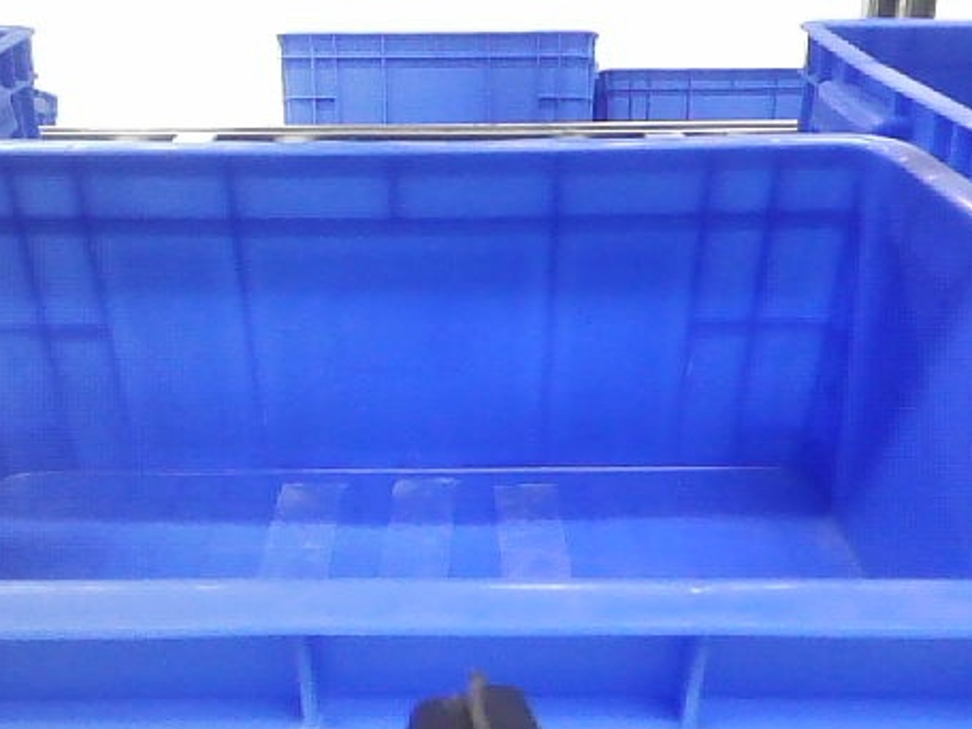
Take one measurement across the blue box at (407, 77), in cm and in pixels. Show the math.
Actual size: about 40.8 cm
Endpoints: (284, 77), (593, 77)
Size in pixels = 593 - 284 = 309 px
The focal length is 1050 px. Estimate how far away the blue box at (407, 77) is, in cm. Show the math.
Distance = focal length * actual size / size in pixels = 1050 * 40.8 / 309 = 138.6 cm
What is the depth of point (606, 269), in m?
0.465
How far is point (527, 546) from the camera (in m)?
0.468
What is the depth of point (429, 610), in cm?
17.6
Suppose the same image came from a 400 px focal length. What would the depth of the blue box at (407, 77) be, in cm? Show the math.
Distance = focal length * actual size / size in pixels = 400 * 40.8 / 309 = 52.8 cm
